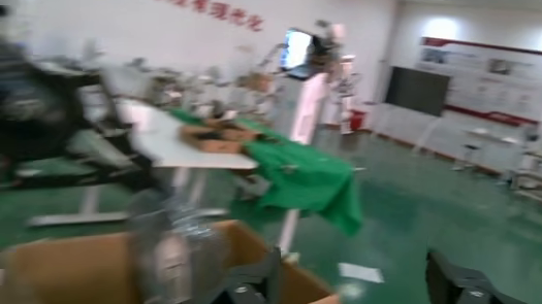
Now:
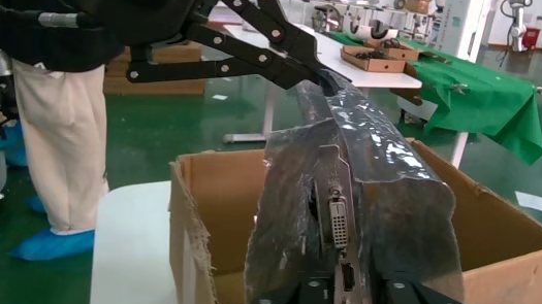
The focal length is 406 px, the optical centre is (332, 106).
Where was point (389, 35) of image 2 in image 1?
[226, 116]
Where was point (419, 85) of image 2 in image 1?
[251, 165]
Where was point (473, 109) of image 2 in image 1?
[300, 188]
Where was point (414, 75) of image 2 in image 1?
[248, 155]
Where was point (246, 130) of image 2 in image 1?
[57, 210]
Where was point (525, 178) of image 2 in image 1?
[350, 249]
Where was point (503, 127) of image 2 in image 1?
[327, 203]
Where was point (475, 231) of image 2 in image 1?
[280, 294]
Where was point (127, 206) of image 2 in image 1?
out of view
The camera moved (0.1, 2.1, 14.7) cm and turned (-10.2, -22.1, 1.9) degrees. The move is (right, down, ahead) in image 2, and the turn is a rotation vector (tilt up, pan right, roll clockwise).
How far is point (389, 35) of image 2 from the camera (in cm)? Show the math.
Match in image 1: (226, 116)
Lens distortion: small
With the camera's turn undone = (226, 116) rotated by (10.2, 22.1, -1.9) degrees = (384, 44)
Disparity in y = 44 − 35 = 9 px, too small to triangulate
Depth by eye ≈ 202.9 cm
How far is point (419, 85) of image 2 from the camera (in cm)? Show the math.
Match in image 1: (251, 165)
Lens distortion: small
With the camera's turn undone = (251, 165) rotated by (10.2, 22.1, -1.9) degrees = (411, 91)
Disparity in x = 411 − 419 = -8 px, too small to triangulate
Depth by eye ≈ 156.8 cm
